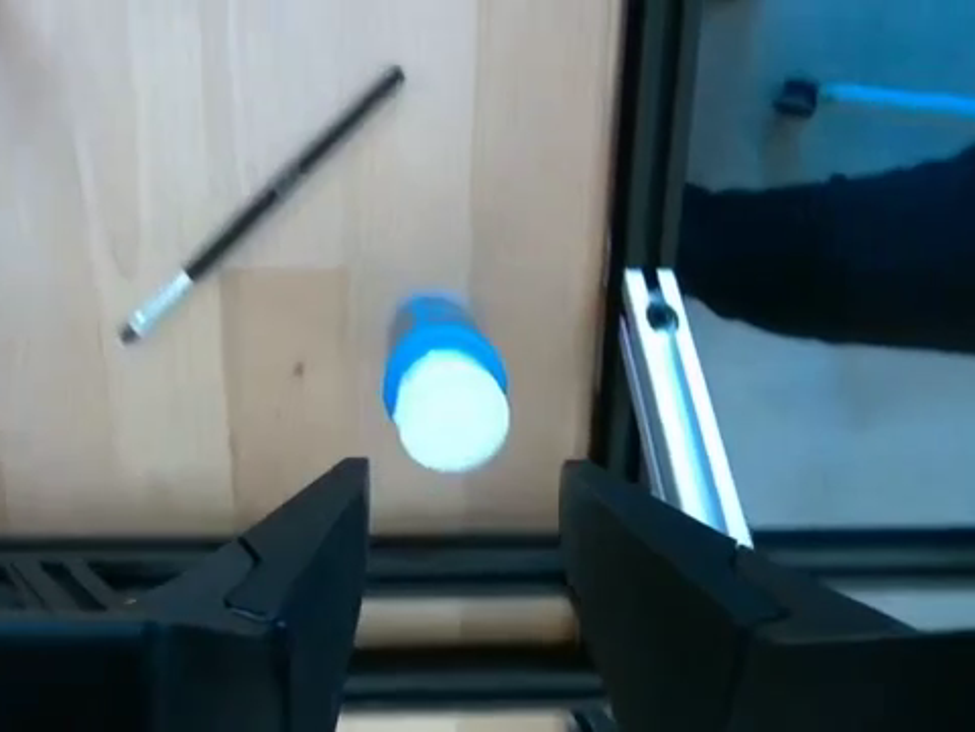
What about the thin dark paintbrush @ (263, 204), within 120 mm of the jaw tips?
no
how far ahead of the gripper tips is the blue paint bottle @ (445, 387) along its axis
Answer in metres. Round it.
Approximately 0.05 m.
